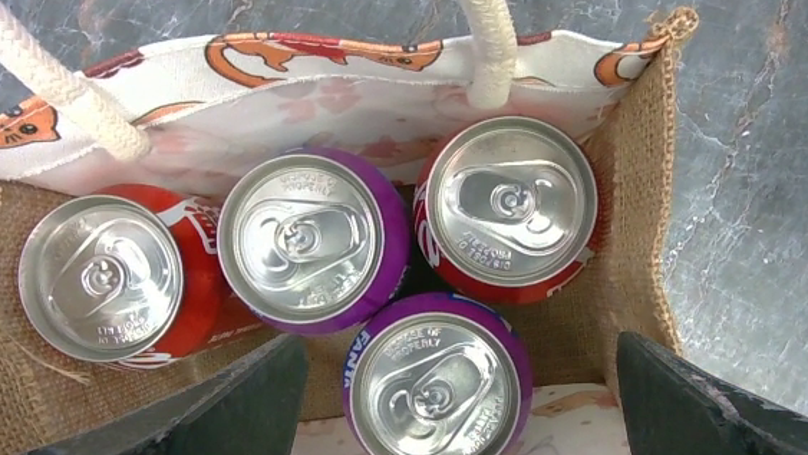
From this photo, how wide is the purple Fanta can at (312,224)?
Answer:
60 mm
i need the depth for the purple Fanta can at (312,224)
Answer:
177 mm
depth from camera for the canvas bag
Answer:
168 mm
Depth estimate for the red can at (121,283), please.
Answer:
178 mm
